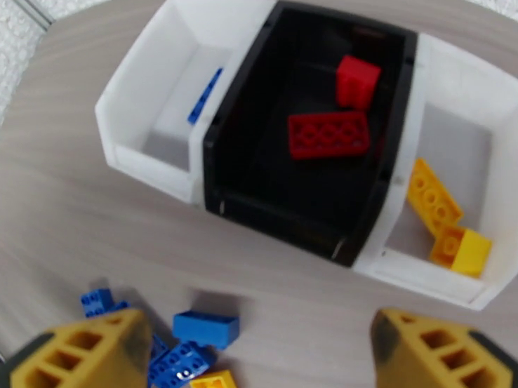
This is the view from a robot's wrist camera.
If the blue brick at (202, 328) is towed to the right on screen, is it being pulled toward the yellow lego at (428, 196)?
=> yes
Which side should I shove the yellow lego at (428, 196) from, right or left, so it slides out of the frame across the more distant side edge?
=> right
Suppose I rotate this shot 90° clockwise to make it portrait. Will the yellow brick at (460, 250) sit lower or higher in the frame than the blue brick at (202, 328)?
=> lower
